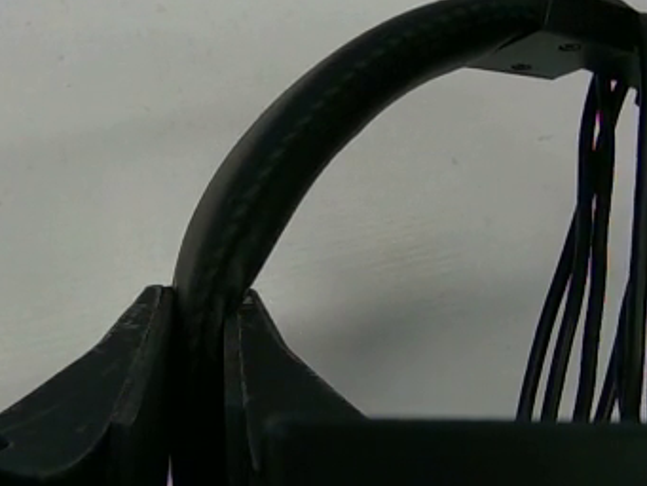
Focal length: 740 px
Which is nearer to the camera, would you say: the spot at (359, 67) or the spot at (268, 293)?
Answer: The spot at (359, 67).
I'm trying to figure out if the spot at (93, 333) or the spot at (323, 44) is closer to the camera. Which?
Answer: It's the spot at (93, 333).
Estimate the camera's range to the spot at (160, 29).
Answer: 41.4 cm from the camera.
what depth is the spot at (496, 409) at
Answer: Roughly 40.9 cm.
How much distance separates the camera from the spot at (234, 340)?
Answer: Estimated at 11.2 cm.
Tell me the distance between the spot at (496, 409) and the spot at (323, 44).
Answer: About 22.6 cm, straight-line.
